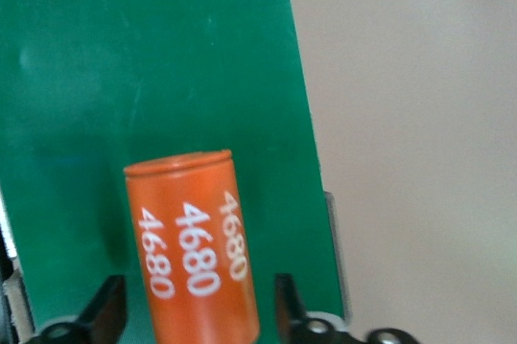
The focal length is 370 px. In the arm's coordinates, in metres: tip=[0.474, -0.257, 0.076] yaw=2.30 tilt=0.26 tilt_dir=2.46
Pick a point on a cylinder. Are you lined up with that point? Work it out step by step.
Cylinder: pixel (194, 256)
Spot straight below the gripper: (201, 291)
Gap right in the image ≈ -0.007 m
Gap up in the image ≈ 0.025 m
Image right, in the arm's axes = (cos(yaw), sin(yaw)) = (cos(2.30), sin(2.30)) = (-0.666, 0.746)
Image up, in the arm's axes = (-sin(yaw), cos(yaw)) = (-0.746, -0.666)
Move = gap right × image right + gap up × image up = -0.007 × (-0.666, 0.746) + 0.025 × (-0.746, -0.666) = (-0.014, -0.022) m
Goal = tip + move = (0.474, -0.257) + (-0.014, -0.022) = (0.460, -0.279) m
Length of the move = √((-0.014)² + (-0.022)²) = 0.026 m
Lined up (within 0.02 m)? 0.026 ≥ 0.02, so no
